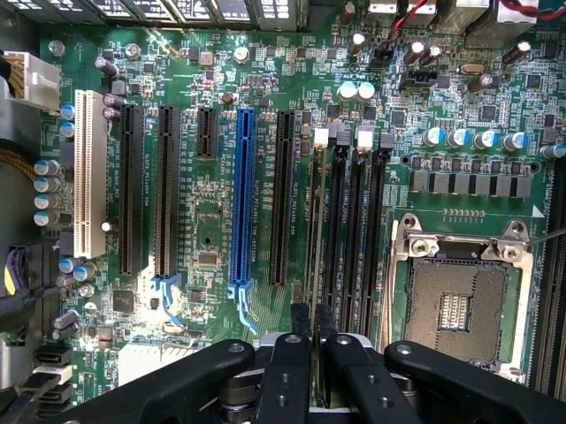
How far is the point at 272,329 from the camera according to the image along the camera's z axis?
0.632 ft

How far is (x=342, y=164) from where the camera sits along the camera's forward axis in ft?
0.584

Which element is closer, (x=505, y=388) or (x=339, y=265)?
(x=505, y=388)

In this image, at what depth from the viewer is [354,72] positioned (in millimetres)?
179

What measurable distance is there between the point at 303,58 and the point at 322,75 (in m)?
0.013

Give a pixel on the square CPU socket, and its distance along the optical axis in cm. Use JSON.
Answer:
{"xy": [461, 305], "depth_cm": 18.5}

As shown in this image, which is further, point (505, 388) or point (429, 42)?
point (429, 42)

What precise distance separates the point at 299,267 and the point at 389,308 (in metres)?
0.051

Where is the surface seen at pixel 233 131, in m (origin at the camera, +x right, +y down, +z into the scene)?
(-0.026, -0.045, 0.184)

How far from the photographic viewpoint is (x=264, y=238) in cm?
18.8

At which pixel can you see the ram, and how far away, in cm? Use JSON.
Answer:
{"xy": [318, 230], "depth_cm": 17.3}

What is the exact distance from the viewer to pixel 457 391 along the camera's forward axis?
0.279 feet

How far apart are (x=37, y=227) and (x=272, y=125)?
0.144 meters

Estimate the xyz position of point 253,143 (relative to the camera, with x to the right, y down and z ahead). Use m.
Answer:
(-0.015, -0.037, 0.177)

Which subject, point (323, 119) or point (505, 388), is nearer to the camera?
point (505, 388)

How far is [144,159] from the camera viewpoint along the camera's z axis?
18.7 cm

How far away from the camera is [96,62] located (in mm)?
173

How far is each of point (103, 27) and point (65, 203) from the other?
96mm

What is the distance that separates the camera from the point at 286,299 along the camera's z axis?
0.191 m
